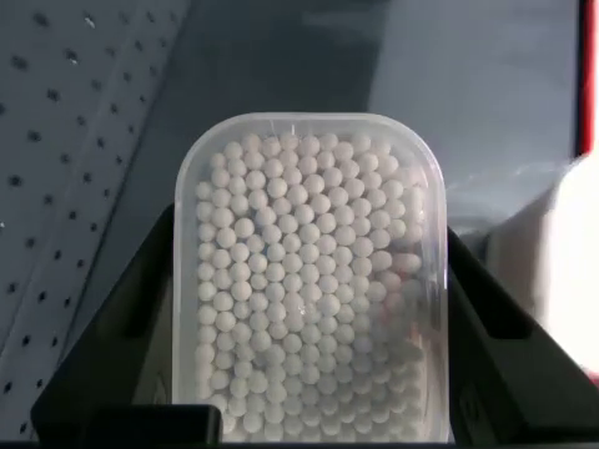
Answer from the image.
The tub near 310,287 appears at a camera distance of one hundred two millimetres.
The real-world distance between the spot at pixel 204,178 and the tub near 310,287 is approximately thirty-eight millimetres.
The depth of the spot at pixel 404,294 is one hundred three millimetres.
Going straight from the spot at pixel 404,294 to the spot at pixel 19,373 covers two hundred nine millimetres.
The spot at pixel 16,115 has a depth from the camera of one hundred eighty-four millimetres.
Of the two, the spot at pixel 550,225 and the spot at pixel 464,220, the one nearest the camera is the spot at pixel 550,225.
Between the spot at pixel 19,373 and the spot at pixel 204,178, the greater distance from the camera belongs to the spot at pixel 19,373.
